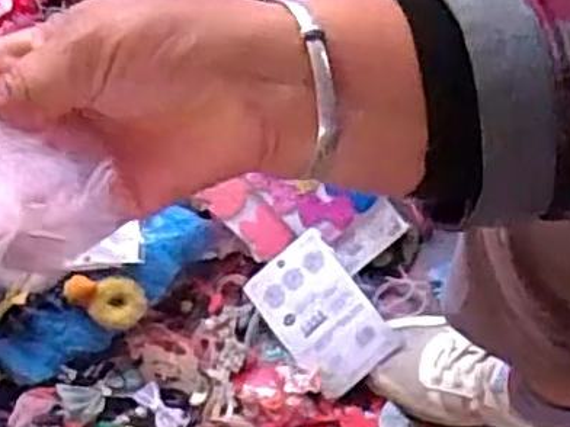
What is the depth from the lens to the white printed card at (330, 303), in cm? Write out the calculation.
Opposite edges: (275, 256), (367, 376)
Real span across the view ≈ 13.9 cm
Apparent span = √((367 - 275)² + (376 - 256)²) = 151 px
Focal length ≈ 890 px
Distance from the camera = focal length · real span / apparent span = 890 · 13.9 / 151 = 81.9 cm
